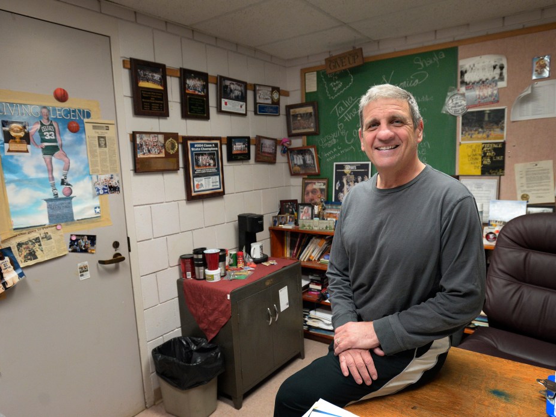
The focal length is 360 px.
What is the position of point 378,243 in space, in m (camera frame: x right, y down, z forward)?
(0.36, 0.12, 1.30)

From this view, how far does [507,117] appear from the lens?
272cm

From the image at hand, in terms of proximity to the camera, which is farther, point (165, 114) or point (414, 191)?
point (165, 114)

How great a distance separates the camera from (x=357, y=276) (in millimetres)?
1395

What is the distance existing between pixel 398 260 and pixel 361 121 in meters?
0.54

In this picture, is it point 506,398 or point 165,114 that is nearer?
point 506,398

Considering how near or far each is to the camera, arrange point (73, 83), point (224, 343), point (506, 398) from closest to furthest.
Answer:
point (506, 398), point (73, 83), point (224, 343)

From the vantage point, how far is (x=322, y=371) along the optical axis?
1.28 m

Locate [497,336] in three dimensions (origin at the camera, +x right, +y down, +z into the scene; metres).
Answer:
(1.27, 0.74, 2.13)

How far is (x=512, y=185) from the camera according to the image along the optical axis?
2737 mm

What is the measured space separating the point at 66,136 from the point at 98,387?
1.50 metres

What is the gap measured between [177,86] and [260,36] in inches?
32.2

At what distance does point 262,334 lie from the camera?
101 inches

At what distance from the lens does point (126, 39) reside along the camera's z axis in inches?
88.7

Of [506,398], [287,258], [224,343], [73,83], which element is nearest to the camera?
[506,398]

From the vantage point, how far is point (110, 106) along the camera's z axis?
7.17 feet

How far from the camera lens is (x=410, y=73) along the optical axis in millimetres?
3064

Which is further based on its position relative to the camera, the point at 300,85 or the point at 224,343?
the point at 300,85

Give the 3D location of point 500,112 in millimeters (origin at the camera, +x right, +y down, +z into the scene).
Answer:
(1653, -714, 2741)

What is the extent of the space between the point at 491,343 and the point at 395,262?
1.28 meters

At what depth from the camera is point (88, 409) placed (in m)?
2.13

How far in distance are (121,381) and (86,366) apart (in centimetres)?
29

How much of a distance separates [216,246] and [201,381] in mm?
1056
